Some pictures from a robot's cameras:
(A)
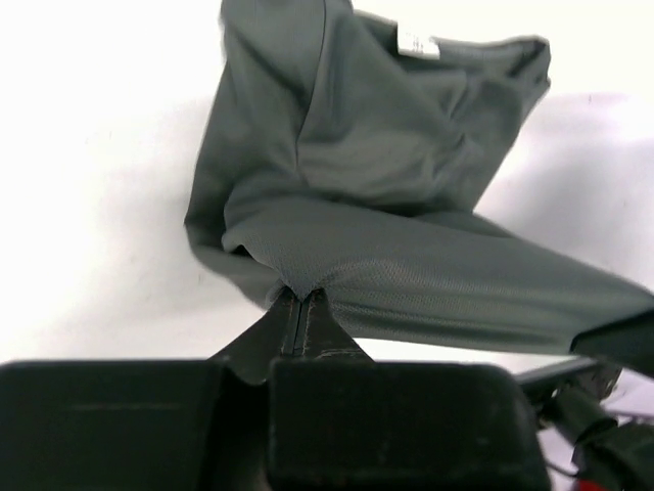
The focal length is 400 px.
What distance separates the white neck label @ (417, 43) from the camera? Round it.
26 cm

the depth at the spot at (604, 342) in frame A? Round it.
22 cm

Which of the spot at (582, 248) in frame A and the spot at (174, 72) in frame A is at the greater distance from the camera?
the spot at (582, 248) in frame A

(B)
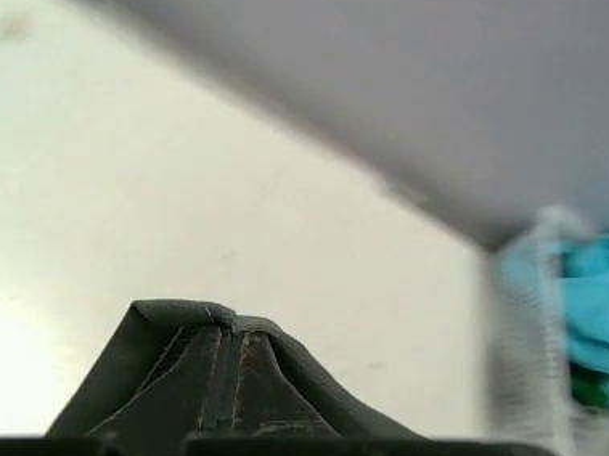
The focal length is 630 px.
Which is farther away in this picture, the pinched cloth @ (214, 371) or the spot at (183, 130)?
the spot at (183, 130)

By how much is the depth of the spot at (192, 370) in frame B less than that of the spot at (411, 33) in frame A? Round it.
15 cm

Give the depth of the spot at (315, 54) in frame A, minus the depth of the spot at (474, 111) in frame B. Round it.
-45 cm

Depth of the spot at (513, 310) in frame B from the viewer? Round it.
81 cm

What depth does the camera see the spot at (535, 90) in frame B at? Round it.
66 cm

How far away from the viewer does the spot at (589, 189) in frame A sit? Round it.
37 cm

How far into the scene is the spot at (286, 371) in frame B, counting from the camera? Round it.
11 cm

